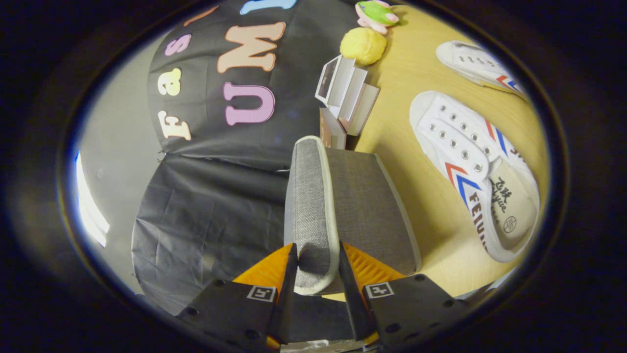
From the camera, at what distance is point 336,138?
41.4cm

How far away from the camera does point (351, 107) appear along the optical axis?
14.72 inches

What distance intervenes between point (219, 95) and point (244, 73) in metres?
0.22

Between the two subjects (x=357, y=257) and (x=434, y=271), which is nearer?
(x=357, y=257)

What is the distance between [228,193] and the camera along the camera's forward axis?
93.1 cm

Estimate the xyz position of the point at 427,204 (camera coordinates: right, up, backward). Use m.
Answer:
(0.170, -0.038, -0.204)

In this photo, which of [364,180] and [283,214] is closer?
[364,180]

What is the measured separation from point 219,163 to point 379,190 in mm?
1151

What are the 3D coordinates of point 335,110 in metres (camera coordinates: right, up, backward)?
(0.051, 0.235, -0.408)

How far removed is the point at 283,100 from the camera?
768 millimetres

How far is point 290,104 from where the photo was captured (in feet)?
2.61

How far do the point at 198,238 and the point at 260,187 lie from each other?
1.874 feet

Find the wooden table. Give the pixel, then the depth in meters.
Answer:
[416,88], 0.209 meters

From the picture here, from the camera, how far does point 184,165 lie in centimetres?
93.0

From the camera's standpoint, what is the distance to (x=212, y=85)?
586 millimetres

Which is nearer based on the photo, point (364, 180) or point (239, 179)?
point (364, 180)

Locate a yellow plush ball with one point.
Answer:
(363, 45)

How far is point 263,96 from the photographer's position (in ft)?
2.38

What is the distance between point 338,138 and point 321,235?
0.34m
